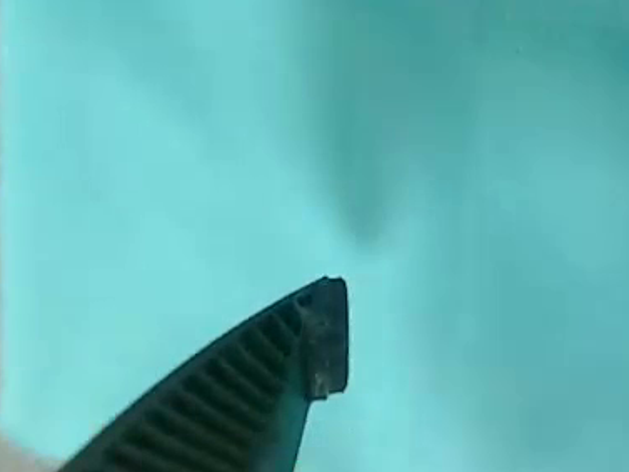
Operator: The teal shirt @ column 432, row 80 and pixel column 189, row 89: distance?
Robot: 4.7 centimeters
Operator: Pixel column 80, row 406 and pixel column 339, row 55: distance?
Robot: 10.8 centimeters
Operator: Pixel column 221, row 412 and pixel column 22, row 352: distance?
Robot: 10.5 centimeters
